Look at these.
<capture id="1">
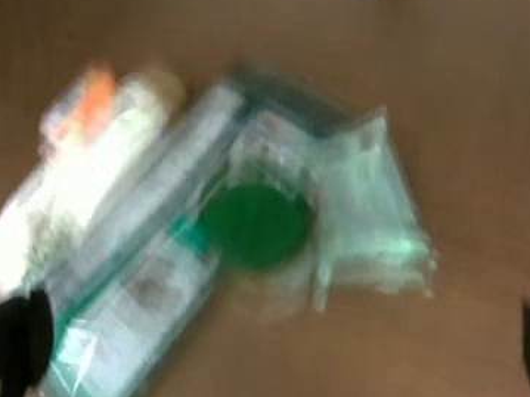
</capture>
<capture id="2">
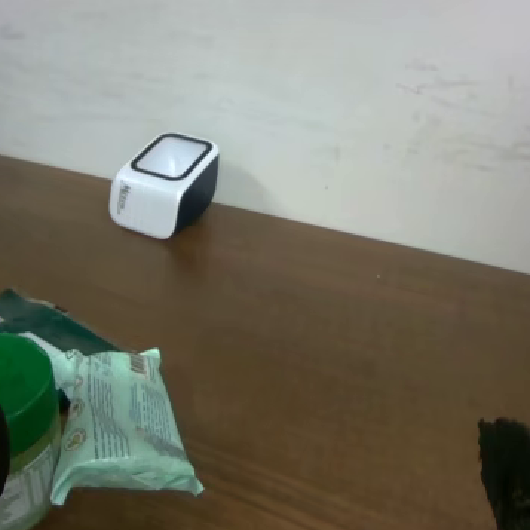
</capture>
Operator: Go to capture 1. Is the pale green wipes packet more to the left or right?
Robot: right
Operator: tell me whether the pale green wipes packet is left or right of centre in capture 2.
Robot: left
